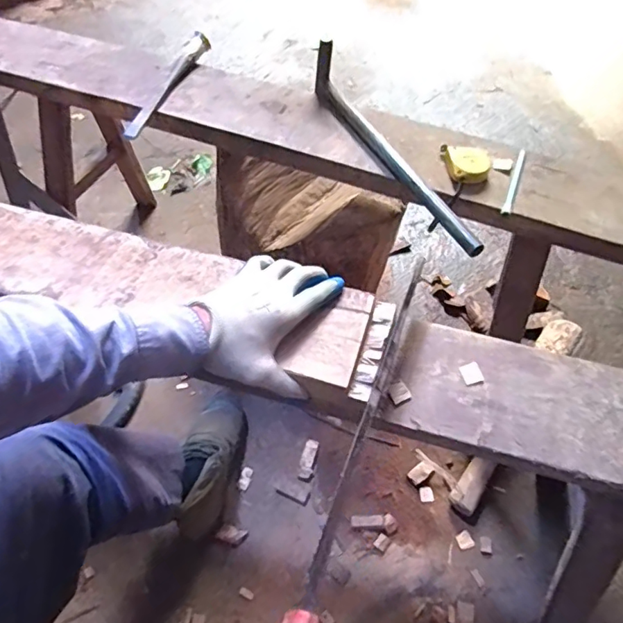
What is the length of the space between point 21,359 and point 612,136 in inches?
68.39

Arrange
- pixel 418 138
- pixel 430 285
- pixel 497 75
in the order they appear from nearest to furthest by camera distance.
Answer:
pixel 418 138
pixel 430 285
pixel 497 75

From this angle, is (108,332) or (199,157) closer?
(108,332)

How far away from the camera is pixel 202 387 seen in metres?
1.03

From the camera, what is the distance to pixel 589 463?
18.72 inches

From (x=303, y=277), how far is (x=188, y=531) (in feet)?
1.90

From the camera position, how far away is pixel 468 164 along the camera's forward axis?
0.70 metres

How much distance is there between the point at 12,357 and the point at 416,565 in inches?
29.64

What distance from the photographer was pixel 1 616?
430 millimetres

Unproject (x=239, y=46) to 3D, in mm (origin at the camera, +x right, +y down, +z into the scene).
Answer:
(-262, -970, 1845)

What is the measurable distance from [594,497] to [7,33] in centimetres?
115.7

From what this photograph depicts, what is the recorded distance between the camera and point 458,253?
126.3 cm

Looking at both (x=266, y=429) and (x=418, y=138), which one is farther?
(x=266, y=429)

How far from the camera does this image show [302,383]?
0.48 m

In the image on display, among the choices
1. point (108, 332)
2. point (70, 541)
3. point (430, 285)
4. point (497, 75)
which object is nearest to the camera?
point (108, 332)

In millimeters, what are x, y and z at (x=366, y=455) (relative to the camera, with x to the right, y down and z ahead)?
(103, 270, 946)

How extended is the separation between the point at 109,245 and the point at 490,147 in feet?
1.85

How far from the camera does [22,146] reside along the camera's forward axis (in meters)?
1.44

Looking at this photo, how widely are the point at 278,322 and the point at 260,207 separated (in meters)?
0.47

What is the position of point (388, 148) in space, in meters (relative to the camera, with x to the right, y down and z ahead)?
(0.108, -0.231, 0.713)

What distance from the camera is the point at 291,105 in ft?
2.61

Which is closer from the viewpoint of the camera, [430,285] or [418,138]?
[418,138]

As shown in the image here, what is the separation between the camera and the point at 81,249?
57.7cm
